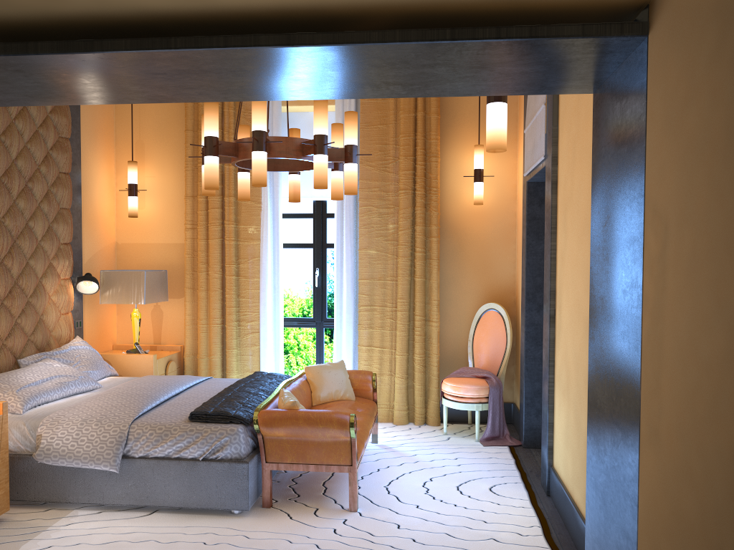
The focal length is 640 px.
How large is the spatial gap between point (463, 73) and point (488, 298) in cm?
409

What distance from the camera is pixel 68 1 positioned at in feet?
5.59

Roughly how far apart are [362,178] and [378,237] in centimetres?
56

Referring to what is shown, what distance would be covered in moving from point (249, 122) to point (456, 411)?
11.0 feet

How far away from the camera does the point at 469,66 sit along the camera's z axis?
196cm

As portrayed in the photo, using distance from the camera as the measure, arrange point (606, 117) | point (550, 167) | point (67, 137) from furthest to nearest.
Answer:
point (67, 137) > point (550, 167) > point (606, 117)

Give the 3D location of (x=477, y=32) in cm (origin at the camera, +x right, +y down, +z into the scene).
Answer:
(30, -70, 173)

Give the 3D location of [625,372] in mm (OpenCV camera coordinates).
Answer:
(758, 246, 1864)

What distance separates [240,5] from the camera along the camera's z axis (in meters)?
1.72

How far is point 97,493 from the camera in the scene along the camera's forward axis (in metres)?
3.79

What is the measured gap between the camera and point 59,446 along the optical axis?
147 inches

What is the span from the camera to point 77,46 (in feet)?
6.06

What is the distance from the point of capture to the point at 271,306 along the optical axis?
6.06 meters

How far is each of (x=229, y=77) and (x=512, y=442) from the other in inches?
161

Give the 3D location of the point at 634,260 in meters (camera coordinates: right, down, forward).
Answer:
(0.75, -0.08, 1.79)

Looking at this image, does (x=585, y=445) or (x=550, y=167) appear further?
(x=550, y=167)

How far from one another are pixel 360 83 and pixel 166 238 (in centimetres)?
454

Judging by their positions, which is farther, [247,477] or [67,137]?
[67,137]

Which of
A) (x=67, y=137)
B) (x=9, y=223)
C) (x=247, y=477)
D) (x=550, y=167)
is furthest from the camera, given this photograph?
(x=67, y=137)

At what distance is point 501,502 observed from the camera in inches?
156

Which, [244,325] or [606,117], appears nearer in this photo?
[606,117]

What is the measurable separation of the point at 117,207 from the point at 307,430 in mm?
3675

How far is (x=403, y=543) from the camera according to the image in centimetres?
339
